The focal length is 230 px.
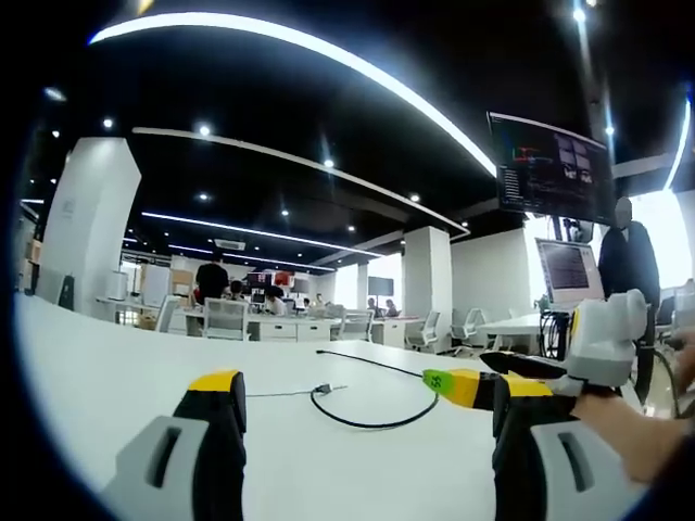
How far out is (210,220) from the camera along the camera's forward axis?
4588mm

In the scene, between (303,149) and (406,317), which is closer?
(303,149)

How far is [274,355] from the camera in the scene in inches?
27.98

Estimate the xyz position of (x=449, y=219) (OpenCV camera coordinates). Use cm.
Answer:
(176.0, -98.1, 449.0)

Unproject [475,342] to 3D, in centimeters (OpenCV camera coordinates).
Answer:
(254.5, 174.0, 464.9)

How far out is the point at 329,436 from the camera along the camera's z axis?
0.245 m

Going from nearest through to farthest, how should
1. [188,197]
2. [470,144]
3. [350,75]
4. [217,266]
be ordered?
1. [350,75]
2. [470,144]
3. [217,266]
4. [188,197]

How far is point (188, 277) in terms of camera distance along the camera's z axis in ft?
7.657

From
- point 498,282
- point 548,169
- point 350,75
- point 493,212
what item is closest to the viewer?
point 548,169

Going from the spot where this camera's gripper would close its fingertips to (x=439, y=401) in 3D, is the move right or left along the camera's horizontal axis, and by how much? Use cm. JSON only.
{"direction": "right", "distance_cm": 14.4}

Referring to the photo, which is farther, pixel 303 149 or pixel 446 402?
pixel 303 149

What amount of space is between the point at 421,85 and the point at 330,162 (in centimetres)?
142.0

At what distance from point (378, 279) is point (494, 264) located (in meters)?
2.835

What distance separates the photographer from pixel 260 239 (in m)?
5.717

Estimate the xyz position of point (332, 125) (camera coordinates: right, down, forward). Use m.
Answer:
(-0.386, -1.724, 2.394)

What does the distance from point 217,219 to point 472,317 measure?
6170 mm

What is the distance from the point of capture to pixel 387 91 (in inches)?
74.07

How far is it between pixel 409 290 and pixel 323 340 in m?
2.747

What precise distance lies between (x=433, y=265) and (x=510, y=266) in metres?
1.940

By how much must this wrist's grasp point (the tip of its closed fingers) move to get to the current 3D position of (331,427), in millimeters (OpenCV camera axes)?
(-46, 184, 150)

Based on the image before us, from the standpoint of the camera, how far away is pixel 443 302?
14.737 feet

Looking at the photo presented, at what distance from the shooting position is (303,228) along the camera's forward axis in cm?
553.3

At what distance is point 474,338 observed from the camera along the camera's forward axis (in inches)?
184.98

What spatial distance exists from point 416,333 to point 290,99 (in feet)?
12.213

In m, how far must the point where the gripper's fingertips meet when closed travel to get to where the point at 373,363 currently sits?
0.629

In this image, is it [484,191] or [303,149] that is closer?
[303,149]

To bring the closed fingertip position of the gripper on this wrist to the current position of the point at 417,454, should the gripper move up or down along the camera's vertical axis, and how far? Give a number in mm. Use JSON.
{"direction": "down", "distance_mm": 173}
